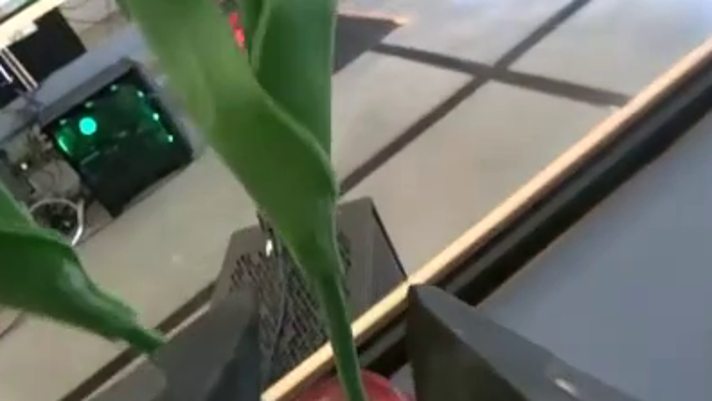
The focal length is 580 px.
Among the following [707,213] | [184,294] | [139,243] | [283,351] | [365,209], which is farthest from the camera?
[139,243]

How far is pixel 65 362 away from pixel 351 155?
3.991 feet

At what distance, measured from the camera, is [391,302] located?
323 mm

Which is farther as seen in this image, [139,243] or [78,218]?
[78,218]

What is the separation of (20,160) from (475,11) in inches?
82.87

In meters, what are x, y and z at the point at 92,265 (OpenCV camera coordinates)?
(-1.068, 0.262, 2.237)

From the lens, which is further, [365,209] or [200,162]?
[200,162]

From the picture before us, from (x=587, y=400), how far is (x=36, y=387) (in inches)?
82.97

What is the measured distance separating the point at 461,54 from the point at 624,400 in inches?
94.79

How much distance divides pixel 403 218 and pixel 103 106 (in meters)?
1.379

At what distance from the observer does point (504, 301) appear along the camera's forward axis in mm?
317

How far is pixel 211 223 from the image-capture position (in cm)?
213.6

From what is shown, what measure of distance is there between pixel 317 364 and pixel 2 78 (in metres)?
2.720

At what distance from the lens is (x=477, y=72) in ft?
7.310

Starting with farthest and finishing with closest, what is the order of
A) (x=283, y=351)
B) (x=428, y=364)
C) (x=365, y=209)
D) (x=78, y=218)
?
(x=78, y=218) > (x=365, y=209) > (x=283, y=351) > (x=428, y=364)

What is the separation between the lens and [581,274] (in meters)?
0.313

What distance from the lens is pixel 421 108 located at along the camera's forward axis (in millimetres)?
2176

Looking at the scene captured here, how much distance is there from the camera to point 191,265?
1.977 meters

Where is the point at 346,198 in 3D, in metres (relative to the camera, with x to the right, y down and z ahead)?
(-0.040, -0.006, 1.929)

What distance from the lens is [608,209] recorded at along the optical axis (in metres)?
0.340

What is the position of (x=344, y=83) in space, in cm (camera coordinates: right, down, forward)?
(-6.0, -50.9, 256.5)

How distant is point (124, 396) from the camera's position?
0.062 meters
